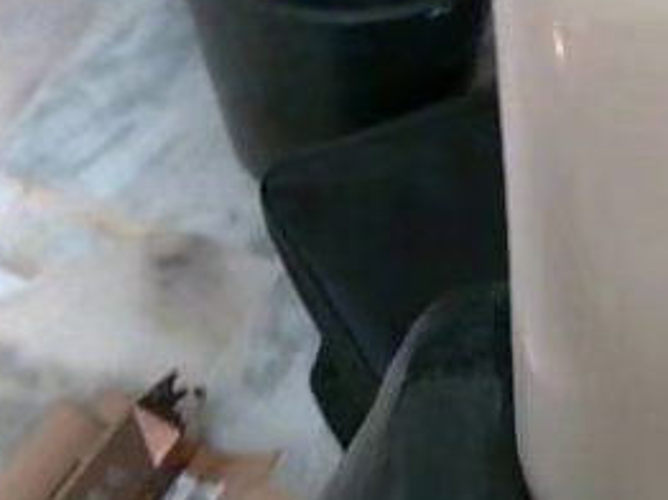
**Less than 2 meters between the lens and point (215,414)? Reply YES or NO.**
YES.

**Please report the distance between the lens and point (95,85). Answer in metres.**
1.085

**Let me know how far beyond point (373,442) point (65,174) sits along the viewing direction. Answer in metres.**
0.955

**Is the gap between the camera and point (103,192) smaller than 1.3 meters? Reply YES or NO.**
YES.

